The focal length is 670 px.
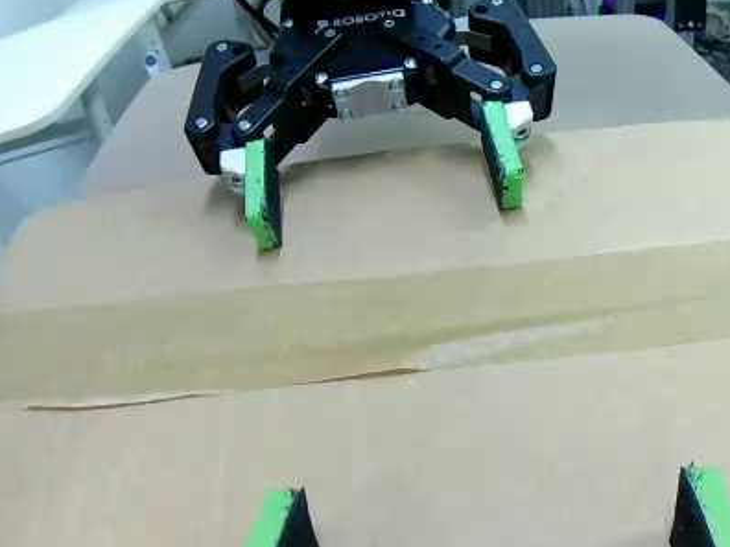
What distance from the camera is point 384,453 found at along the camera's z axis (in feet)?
0.540

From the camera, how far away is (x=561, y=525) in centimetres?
13.7

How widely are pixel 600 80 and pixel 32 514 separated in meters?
0.550

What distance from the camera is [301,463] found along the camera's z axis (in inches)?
6.51

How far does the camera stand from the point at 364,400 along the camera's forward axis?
0.590 feet

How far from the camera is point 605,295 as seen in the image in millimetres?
202

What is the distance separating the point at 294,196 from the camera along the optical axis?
28.1 cm

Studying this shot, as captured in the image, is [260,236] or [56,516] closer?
[56,516]

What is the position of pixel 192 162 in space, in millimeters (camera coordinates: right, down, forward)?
(-147, -93, 553)

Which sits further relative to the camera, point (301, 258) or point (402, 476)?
point (301, 258)

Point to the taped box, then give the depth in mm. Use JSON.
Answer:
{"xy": [459, 413], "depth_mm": 170}

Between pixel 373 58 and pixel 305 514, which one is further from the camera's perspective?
pixel 373 58

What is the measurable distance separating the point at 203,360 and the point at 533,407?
10.6 cm

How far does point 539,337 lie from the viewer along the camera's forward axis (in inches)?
7.47

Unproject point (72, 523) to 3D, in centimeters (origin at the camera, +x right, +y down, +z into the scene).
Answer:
(-7.9, 6.5, 15.9)

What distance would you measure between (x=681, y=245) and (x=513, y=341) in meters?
0.076

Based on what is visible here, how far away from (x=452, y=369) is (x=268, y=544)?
0.082 metres

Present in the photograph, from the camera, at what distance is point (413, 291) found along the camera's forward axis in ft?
0.724
